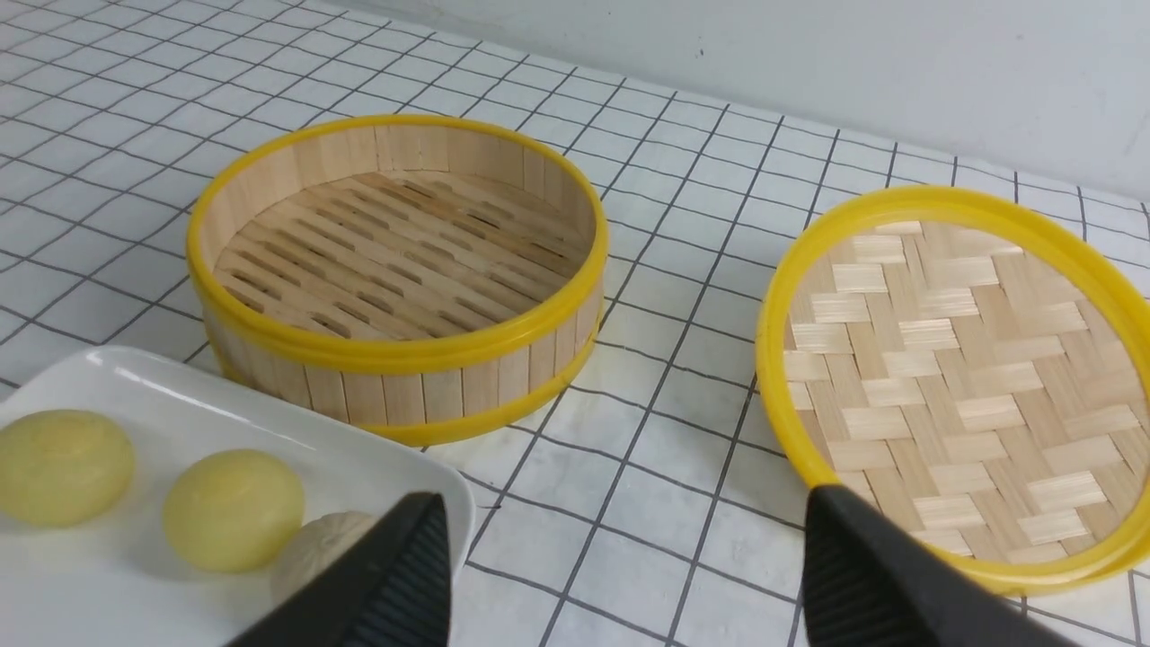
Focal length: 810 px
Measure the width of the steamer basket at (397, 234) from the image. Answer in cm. 20.9 cm
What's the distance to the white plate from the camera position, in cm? 34.1 cm
